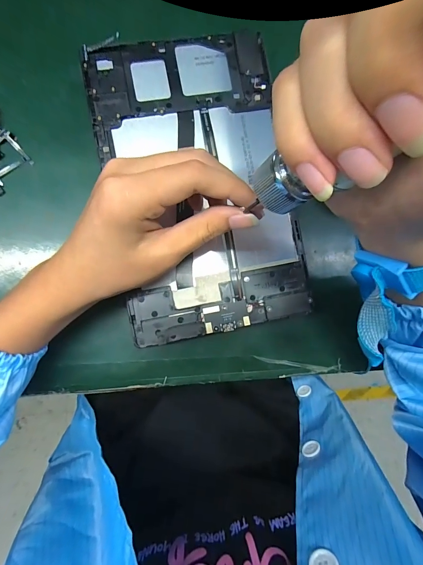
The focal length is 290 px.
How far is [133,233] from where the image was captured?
0.520 ft

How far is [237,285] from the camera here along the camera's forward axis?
23.5cm

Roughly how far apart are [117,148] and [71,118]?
0.242ft

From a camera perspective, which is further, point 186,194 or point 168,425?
point 168,425

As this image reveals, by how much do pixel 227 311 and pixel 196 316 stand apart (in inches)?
0.99

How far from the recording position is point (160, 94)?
0.23 meters

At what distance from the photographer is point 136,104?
0.763 feet

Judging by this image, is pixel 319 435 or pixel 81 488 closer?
pixel 81 488

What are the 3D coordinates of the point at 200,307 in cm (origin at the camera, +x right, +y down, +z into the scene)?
(-0.9, 2.0, 23.3)

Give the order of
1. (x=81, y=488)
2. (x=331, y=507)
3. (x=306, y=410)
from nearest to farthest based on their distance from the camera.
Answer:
(x=331, y=507), (x=81, y=488), (x=306, y=410)

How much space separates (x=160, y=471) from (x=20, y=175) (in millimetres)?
319

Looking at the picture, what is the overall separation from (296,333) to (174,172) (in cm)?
18.1

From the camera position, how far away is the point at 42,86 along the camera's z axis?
0.26 meters

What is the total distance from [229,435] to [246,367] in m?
0.12

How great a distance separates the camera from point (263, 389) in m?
0.38

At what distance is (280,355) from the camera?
0.868ft

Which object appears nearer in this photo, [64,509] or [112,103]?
[112,103]

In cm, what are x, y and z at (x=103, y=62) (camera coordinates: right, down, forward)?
(-8.5, -17.3, 23.0)

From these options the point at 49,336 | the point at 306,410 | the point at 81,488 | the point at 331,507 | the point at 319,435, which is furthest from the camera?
the point at 306,410

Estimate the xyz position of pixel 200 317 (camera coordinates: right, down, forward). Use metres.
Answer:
(-0.009, 0.028, 0.232)

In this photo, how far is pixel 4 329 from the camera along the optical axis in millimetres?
181

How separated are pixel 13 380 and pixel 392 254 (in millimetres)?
239

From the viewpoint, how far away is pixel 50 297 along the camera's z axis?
7.06 inches
